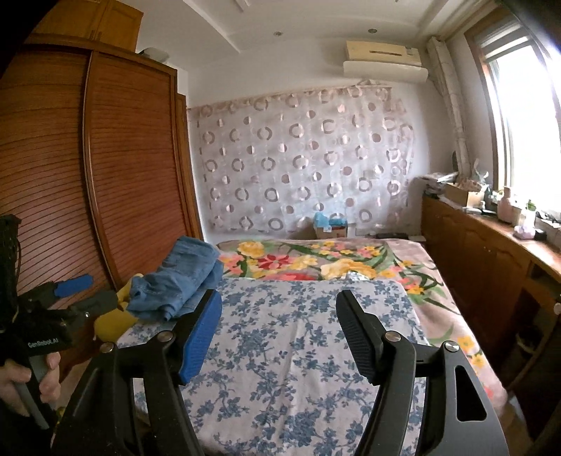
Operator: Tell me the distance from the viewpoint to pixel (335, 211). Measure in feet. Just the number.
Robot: 6.8
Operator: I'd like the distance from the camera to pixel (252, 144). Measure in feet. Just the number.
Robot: 6.5
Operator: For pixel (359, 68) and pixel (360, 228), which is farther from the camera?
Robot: pixel (360, 228)
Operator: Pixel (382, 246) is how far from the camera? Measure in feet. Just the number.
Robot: 4.3
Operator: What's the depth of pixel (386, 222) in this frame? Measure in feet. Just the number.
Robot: 6.5
